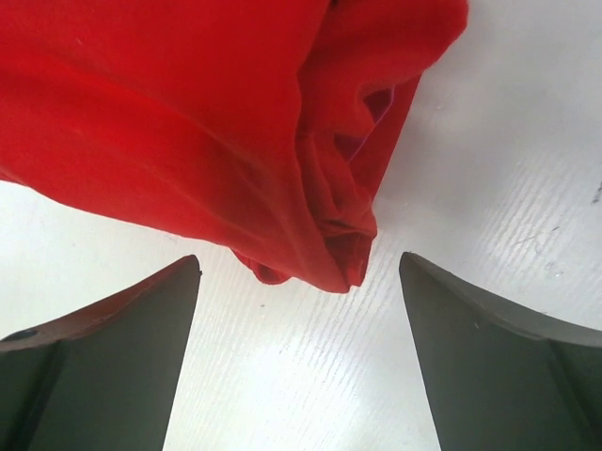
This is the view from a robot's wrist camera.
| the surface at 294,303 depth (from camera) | 24.3 centimetres. |
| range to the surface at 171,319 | 12.0 centimetres. |
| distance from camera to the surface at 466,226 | 19.1 centimetres. |
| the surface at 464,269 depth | 19.6 centimetres. |
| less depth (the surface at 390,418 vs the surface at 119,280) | The surface at 390,418. |
